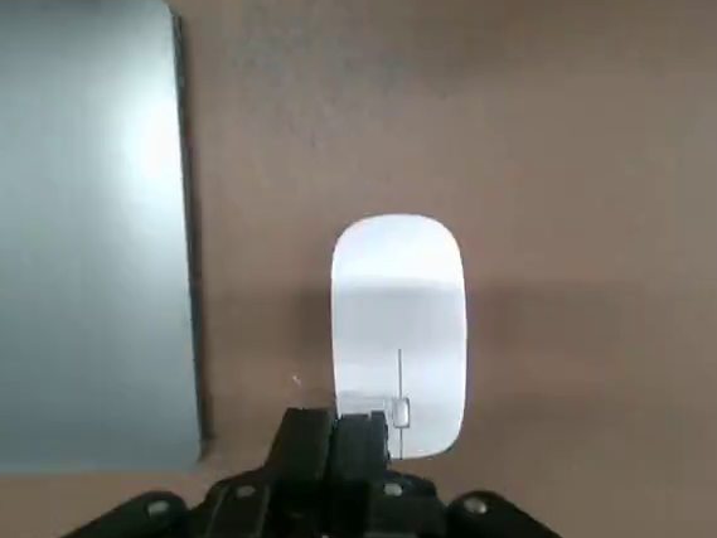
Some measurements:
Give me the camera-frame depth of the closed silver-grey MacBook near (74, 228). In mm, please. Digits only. 219
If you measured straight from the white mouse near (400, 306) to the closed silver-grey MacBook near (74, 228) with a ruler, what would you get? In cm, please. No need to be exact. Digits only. 15
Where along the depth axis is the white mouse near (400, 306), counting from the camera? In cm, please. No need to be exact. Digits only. 21
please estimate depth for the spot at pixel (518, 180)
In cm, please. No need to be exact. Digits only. 22
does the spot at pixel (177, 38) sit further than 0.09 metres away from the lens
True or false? True.
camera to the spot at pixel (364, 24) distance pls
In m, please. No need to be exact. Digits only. 0.22
